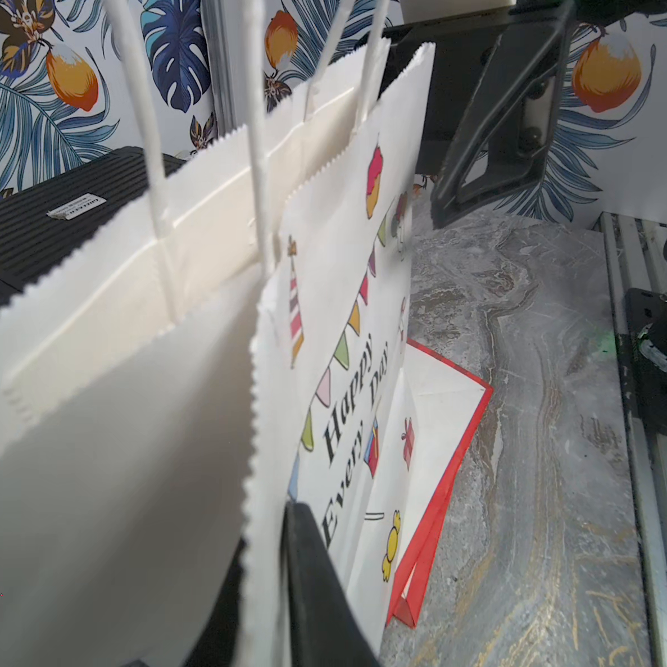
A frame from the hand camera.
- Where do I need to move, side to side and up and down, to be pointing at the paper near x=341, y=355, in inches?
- 0.8 inches right / 0.8 inches up
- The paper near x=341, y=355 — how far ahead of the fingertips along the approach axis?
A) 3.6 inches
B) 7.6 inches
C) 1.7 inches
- C
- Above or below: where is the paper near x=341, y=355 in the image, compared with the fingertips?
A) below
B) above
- B
